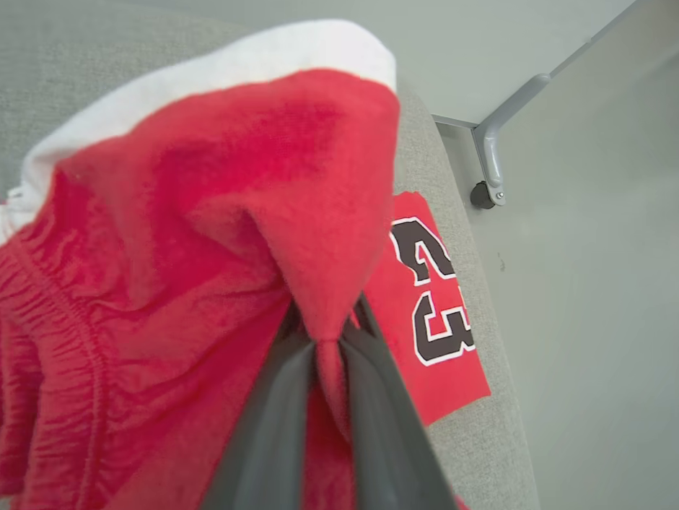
Quick one: depth of the garment near 155,285 (m)?
=> 0.154
At what distance from the camera does the surface at 473,42 appear (m)?
=> 0.628
Could you figure out which of the surface at 506,433 and the surface at 6,160 is farther away?
=> surface at 506,433
Estimate the camera's range to the surface at 496,430. Use m.
=> 0.241
does the camera sit more than 0.08 meters from the surface at 119,348
=> yep
Find the difference in distance from the camera, the surface at 426,189 versus the surface at 112,315. Use m.
=> 0.140
